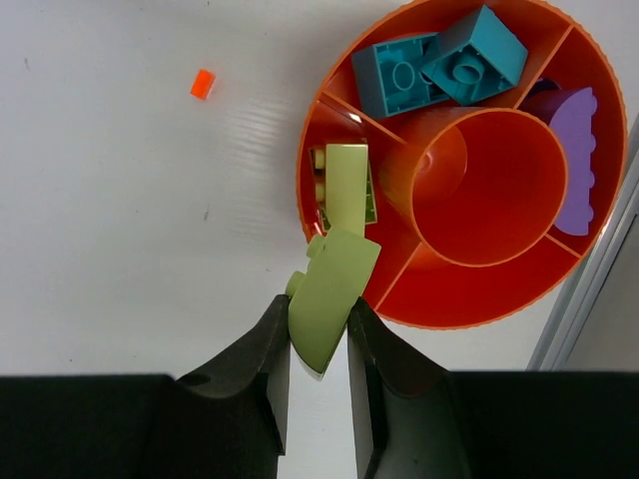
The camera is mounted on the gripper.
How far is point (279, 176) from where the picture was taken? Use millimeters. 259 millimeters.
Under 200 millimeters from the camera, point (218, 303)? No.
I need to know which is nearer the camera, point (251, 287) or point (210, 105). Point (210, 105).
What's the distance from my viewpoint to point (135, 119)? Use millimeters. 241 millimeters.
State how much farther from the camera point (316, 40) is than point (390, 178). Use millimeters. 59 millimeters.
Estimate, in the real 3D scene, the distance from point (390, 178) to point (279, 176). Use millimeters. 104 millimeters.
